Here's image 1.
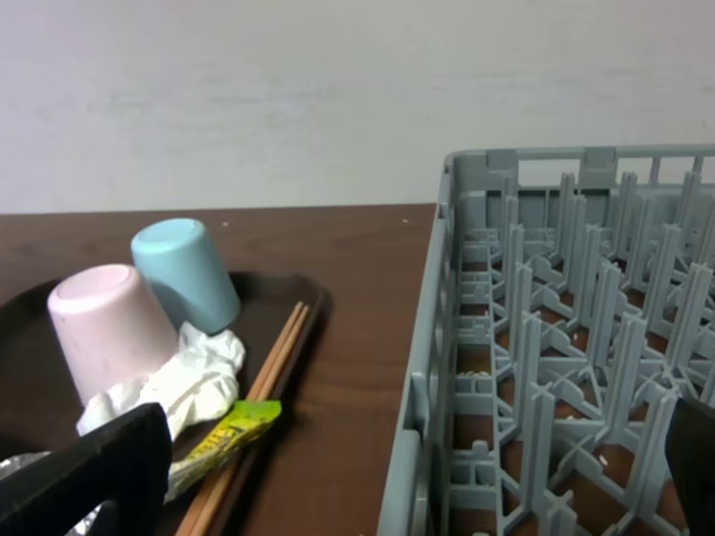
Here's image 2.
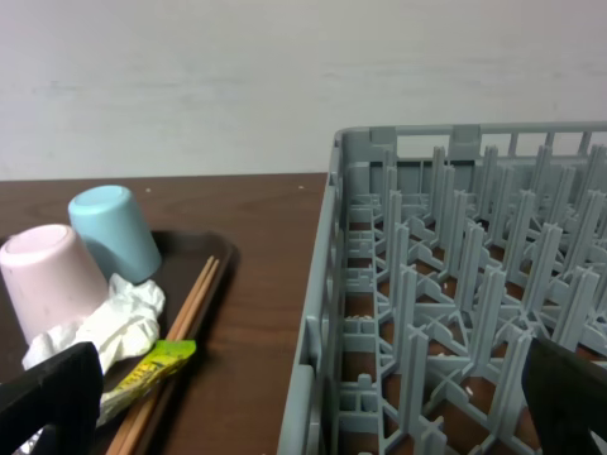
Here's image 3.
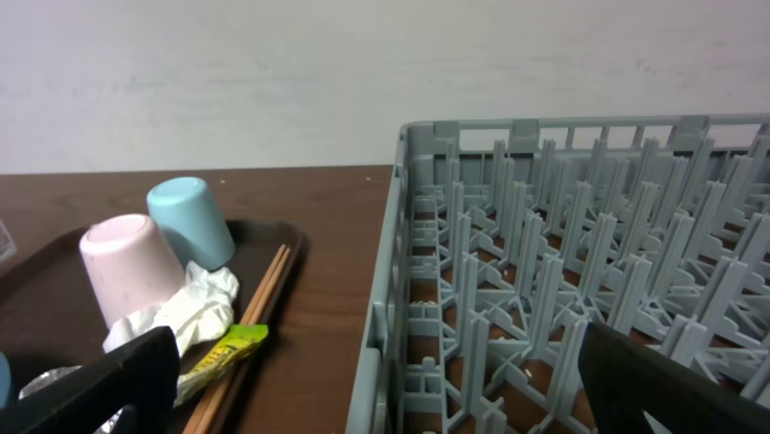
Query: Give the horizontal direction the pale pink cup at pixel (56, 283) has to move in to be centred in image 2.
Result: Right.
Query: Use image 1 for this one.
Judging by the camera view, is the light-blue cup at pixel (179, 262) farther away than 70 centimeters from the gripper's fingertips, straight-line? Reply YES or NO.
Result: NO.
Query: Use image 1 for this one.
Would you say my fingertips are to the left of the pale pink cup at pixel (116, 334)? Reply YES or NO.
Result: NO.
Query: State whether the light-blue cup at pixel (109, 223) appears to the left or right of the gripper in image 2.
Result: Left.
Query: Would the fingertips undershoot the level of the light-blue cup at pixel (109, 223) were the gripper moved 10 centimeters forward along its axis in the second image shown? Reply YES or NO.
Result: YES.
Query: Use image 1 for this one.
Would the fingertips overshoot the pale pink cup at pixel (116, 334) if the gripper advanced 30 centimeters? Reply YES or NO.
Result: YES.
